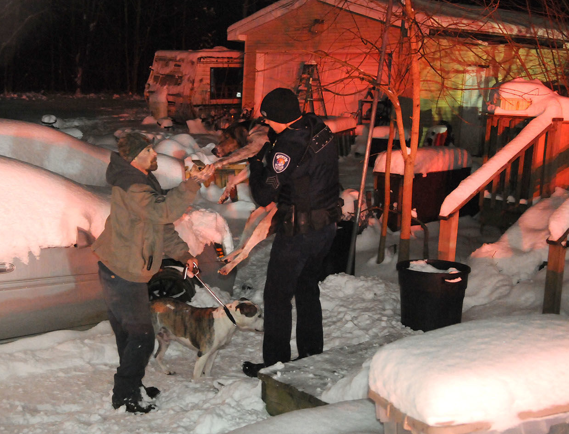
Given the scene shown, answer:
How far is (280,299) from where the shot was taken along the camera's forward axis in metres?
4.17

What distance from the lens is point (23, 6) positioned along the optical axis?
28455 millimetres

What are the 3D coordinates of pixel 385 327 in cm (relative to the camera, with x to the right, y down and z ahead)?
(86, 94, 536)

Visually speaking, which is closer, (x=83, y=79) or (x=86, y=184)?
(x=86, y=184)

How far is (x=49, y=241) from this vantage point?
15.1 feet

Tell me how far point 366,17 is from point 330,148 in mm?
10641

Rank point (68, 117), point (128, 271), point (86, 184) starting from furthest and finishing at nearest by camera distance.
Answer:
point (68, 117), point (86, 184), point (128, 271)

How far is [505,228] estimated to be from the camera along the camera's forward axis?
312 inches

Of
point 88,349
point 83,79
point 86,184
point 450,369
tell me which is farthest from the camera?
point 83,79

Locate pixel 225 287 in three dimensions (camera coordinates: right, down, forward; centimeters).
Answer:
(-55, 66, 587)

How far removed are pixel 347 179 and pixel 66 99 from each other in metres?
24.5

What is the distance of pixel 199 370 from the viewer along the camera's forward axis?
4468 millimetres

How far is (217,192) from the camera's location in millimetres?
9886

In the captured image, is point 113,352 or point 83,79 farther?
point 83,79

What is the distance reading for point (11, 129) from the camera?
20.1 feet

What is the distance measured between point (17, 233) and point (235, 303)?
1.63 meters

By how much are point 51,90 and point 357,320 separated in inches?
1332

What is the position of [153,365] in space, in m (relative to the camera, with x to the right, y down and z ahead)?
(-1.01, 1.14, 4.81)

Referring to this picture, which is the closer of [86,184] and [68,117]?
[86,184]

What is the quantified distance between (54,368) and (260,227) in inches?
70.6

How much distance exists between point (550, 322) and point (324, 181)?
1840 mm

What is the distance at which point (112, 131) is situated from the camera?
61.4 feet

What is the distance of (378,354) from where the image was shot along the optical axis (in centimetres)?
241
